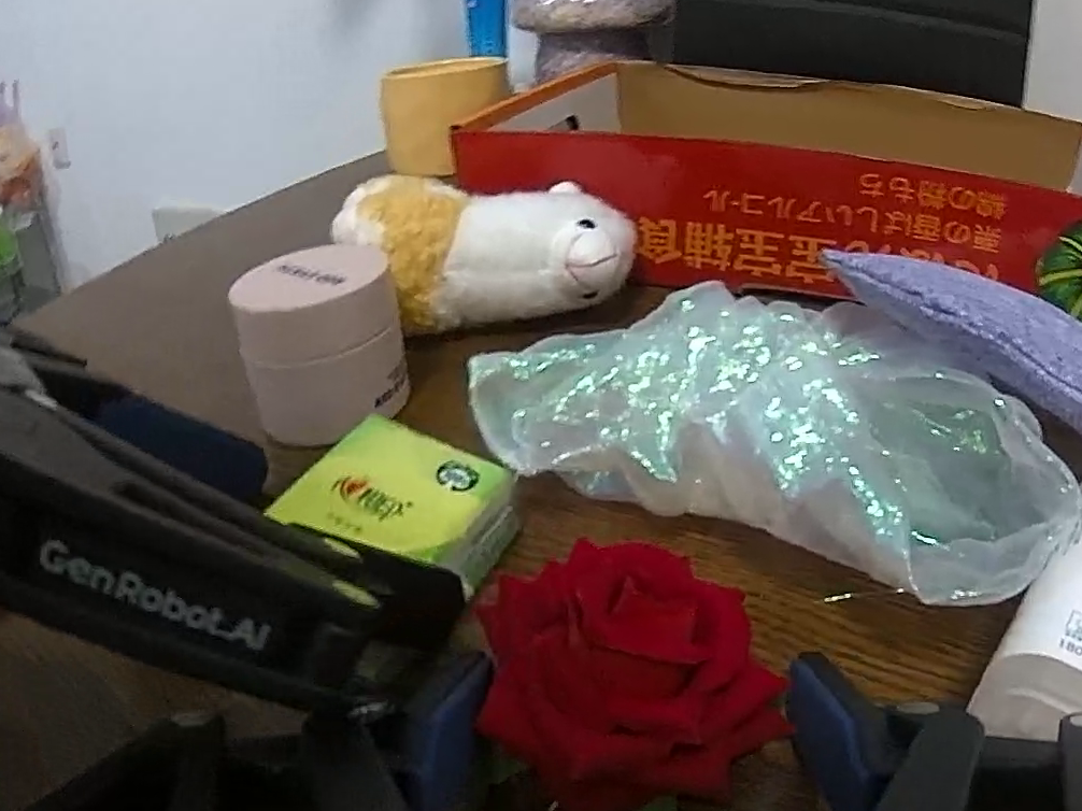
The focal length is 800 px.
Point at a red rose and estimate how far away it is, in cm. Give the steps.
Pixel: (632, 692)
Endpoints: (603, 548), (649, 802)
Apparent size = sqrt((649 - 603)^2 + (802 - 548)^2) = 258 px
True size ≈ 4.4 cm
Distance = focal length * true size / apparent size = 800 * 4.4 / 258 = 13.6 cm
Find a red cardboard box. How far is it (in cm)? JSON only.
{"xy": [740, 178], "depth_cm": 31.0}
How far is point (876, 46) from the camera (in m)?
0.46
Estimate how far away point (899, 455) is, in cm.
15.7
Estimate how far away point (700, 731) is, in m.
0.12
